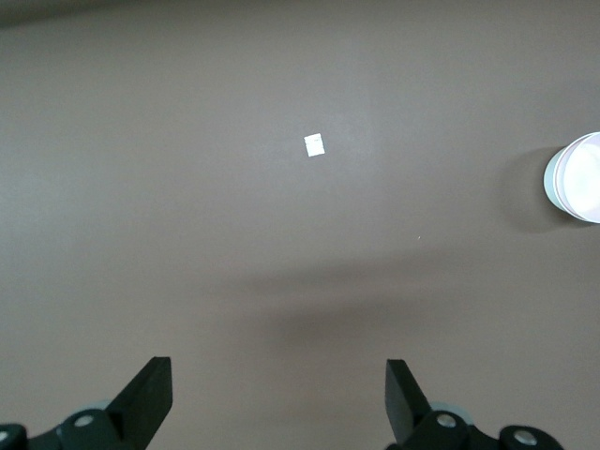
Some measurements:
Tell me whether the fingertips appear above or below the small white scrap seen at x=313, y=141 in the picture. below
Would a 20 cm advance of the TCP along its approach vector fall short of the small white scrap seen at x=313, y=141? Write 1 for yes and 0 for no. 1
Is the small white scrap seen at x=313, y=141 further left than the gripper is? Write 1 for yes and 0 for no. 0
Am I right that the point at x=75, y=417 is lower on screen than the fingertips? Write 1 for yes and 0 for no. 1
